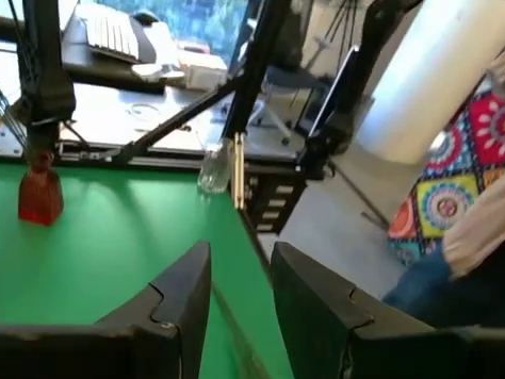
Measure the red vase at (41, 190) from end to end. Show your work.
Real span ≈ 11.2 cm
Edges: (41, 152), (41, 224)
Span in the image = 224 - 152 = 72 px
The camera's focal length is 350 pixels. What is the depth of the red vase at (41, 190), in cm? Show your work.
Distance = focal length × real span / span in the image = 350 × 11.2 / 72 = 54.4 cm
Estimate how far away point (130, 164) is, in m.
0.69
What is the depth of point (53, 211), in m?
0.54
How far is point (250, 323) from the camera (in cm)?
50.0
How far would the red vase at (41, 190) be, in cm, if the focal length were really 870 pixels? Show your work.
Distance = focal length × real span / span in the image = 870 × 11.2 / 72 = 135.3 cm
